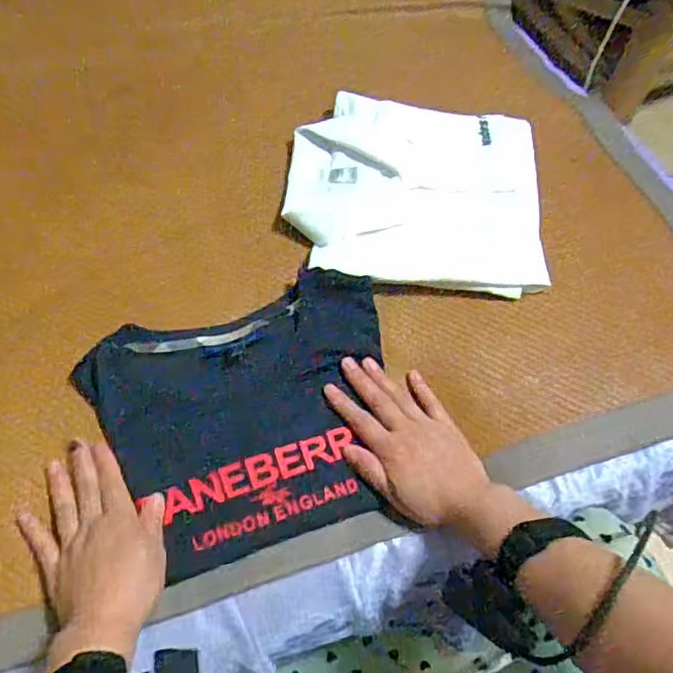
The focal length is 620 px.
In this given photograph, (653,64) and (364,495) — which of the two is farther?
(653,64)

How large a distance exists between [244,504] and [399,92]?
53.5 cm

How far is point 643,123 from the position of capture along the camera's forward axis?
1.428m

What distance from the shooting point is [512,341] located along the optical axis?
59.5 centimetres

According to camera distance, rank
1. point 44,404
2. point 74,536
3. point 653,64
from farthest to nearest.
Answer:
point 653,64 > point 44,404 > point 74,536

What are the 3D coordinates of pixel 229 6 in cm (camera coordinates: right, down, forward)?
(-13.9, -42.7, 80.5)

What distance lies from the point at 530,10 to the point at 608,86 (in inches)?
8.78

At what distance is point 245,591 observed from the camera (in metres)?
0.499

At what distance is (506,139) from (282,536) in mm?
479

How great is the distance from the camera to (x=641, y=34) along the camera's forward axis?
1.079 meters

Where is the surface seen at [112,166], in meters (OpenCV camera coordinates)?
(-0.246, -0.186, 0.681)

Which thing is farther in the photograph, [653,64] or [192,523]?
[653,64]

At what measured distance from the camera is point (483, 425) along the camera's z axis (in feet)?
1.878

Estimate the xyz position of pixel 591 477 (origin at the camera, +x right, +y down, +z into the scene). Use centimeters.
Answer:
(22.6, 12.4, 55.0)

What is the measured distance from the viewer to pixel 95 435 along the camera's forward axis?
0.534m

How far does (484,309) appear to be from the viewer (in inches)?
23.73

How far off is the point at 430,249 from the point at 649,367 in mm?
230

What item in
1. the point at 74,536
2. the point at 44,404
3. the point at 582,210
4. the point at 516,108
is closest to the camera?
the point at 74,536

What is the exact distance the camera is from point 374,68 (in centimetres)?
78.6

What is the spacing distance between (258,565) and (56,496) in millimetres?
174

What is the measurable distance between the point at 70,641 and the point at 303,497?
0.628 feet

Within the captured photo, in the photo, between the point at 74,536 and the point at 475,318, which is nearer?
the point at 74,536

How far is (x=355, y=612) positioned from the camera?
1.747 ft
